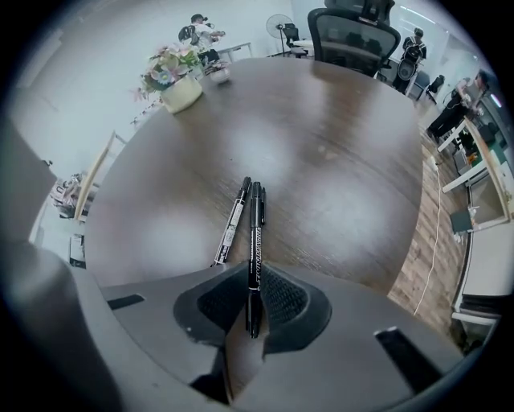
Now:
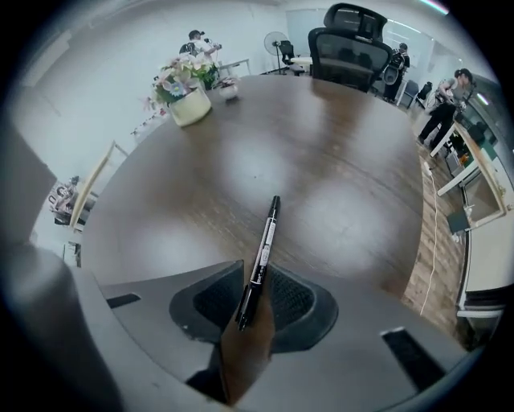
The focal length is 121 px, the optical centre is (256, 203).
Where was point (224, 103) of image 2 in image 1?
[216, 87]
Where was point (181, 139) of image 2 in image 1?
[175, 126]
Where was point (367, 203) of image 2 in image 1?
[365, 195]
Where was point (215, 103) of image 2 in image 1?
[207, 88]
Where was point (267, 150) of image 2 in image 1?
[258, 135]
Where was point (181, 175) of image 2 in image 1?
[172, 164]
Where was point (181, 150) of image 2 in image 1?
[174, 138]
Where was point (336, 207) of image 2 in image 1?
[329, 197]
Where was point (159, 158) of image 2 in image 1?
[153, 147]
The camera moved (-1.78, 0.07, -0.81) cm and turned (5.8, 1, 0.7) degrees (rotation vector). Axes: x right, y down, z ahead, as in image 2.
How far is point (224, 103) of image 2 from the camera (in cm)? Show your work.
Same point in image 1: (216, 87)
Lens distortion: too large to triangulate
Depth by eye ≈ 31.7 cm
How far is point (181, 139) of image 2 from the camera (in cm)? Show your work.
Same point in image 1: (175, 126)
Lens distortion: too large to triangulate
Depth by eye ≈ 26.4 cm
